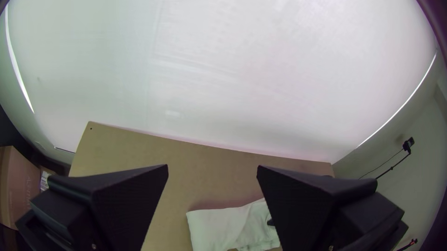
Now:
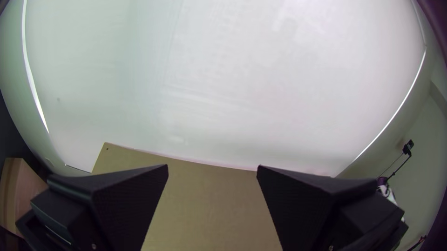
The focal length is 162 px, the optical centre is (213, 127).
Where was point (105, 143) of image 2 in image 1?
[89, 122]
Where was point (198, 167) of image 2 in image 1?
[191, 147]
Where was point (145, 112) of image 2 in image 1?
[131, 85]
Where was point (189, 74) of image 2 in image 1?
[182, 39]
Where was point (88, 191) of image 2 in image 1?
on the gripper
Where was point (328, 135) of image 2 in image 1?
[334, 121]
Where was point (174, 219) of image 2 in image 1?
[164, 208]
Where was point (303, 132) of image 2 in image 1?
[309, 115]
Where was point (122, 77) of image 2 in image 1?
[103, 45]
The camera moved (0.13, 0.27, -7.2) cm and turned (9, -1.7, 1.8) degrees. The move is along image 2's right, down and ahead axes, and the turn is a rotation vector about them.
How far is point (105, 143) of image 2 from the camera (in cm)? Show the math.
Same point in image 1: (89, 122)
Lens distortion: too large to triangulate
Estimated depth ≈ 50.8 cm
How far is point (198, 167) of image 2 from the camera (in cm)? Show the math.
Same point in image 1: (191, 147)
Lens distortion: small
Without the rotation = (191, 147) rotated by (-9, 1.7, -1.8) degrees = (196, 174)
Disparity in y = 174 − 167 = 7 px, too small to triangulate
Estimated depth ≈ 58.2 cm
